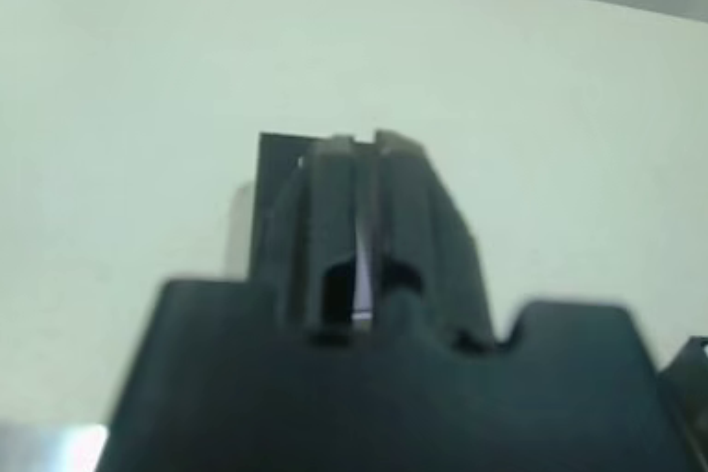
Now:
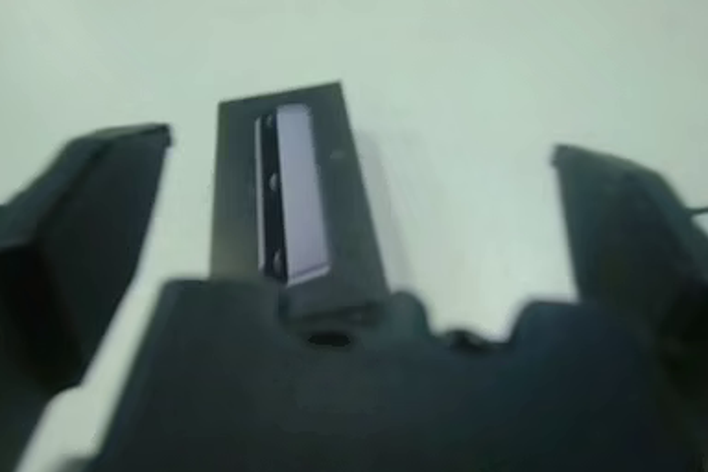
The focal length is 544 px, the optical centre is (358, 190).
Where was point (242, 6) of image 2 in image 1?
[271, 58]
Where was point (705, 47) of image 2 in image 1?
[687, 203]
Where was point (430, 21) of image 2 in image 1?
[448, 118]
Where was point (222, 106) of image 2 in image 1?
[263, 136]
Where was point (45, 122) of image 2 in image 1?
[53, 108]
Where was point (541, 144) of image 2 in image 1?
[551, 250]
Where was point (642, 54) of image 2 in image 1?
[635, 195]
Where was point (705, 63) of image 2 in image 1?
[688, 216]
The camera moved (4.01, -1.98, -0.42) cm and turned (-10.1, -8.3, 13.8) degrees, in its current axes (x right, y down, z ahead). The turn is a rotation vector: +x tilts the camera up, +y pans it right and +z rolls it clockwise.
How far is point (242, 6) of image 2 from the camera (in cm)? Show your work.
In image 1: (271, 58)
Lens distortion: small
Without the rotation = (271, 58) rotated by (10.1, 8.3, -13.8) degrees = (305, -28)
Parallax in x = 305 - 242 = 63 px
Pixels from centre = 305 - 358 = -53 px
Depth = (focal length · move right - pixels from centre · move ahead) / parallax = (544 · 4.01 - (-53) · (-0.42)) / 63 = (2181.44 - 22.26) / 63 = 2159.18 / 63 = 34.3 cm
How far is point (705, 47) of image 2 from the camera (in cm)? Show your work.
In image 1: (687, 203)
Lens distortion: small
Without the rotation = (687, 203) rotated by (10.1, 8.3, -13.8) degrees = (796, 3)
Parallax in x = 796 - 705 = 91 px
Pixels from centre = 796 - 358 = 438 px
Depth = (focal length · move right - pixels from centre · move ahead) / parallax = (544 · 4.01 - 438 · (-0.42)) / 91 = (2181.44 - (-183.96)) / 91 = 2365.4 / 91 = 26.0 cm
